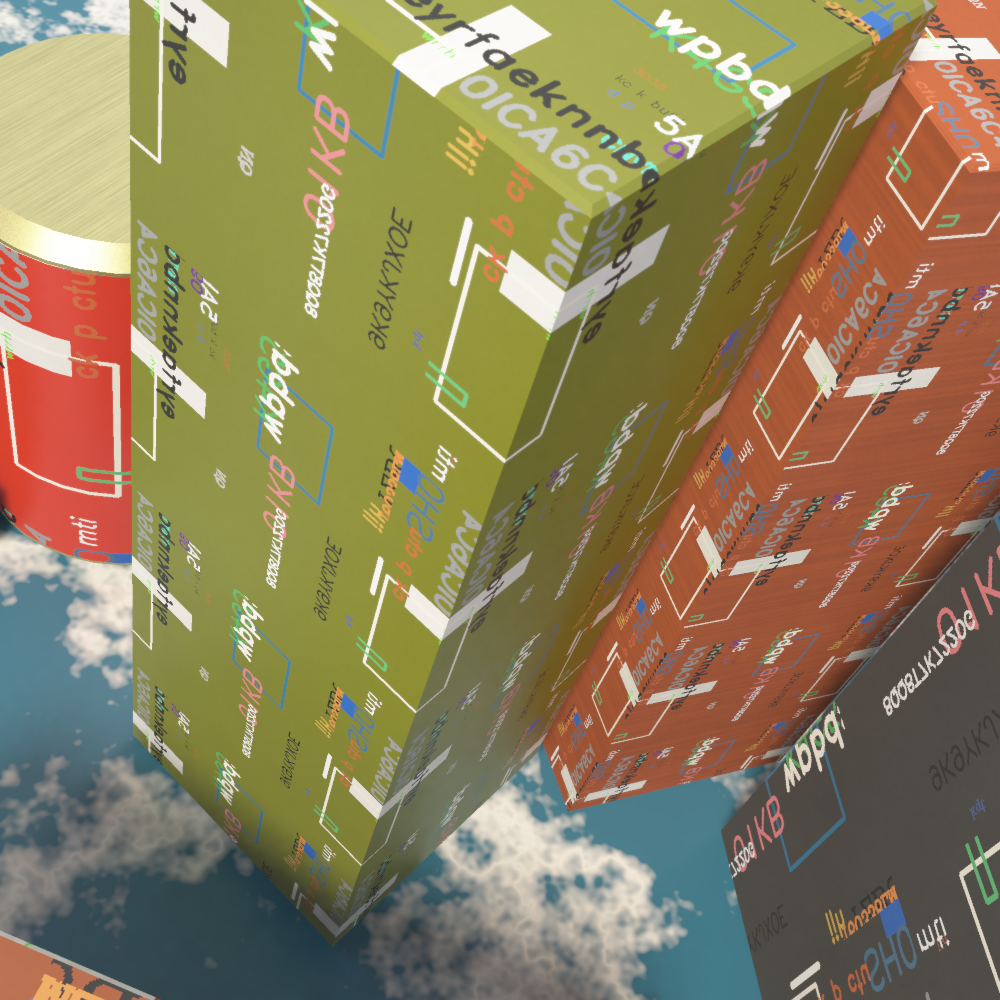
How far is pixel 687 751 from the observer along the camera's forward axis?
31.5 cm

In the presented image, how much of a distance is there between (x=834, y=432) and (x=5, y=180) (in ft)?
0.539

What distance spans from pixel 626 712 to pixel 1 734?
144 mm

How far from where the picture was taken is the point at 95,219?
0.256 m

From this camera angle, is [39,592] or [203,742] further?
[39,592]

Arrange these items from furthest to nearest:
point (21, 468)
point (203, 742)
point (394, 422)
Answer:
point (21, 468)
point (203, 742)
point (394, 422)

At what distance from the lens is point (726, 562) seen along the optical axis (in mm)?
237

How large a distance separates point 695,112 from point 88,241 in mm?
151

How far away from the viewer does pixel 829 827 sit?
0.908 ft

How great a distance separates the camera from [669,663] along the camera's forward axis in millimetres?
267

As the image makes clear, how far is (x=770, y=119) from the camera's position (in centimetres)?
14.6

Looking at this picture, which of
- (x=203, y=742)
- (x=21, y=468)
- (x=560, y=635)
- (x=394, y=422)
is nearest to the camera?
(x=394, y=422)

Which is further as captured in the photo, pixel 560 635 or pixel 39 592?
pixel 39 592

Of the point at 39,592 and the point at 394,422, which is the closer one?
the point at 394,422

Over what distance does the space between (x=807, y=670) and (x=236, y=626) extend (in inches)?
5.19

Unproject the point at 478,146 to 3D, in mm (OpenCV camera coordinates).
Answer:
(-2, -35, 131)

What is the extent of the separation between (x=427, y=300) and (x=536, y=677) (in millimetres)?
128

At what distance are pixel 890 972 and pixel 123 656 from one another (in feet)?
0.618

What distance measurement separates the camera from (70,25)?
461 millimetres

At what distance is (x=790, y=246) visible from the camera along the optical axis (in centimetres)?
18.9

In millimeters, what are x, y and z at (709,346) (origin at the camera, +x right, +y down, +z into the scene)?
(30, -22, 192)

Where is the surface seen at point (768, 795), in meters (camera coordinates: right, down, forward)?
(0.062, 0.068, 0.304)

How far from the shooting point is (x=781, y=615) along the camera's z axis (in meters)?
0.266
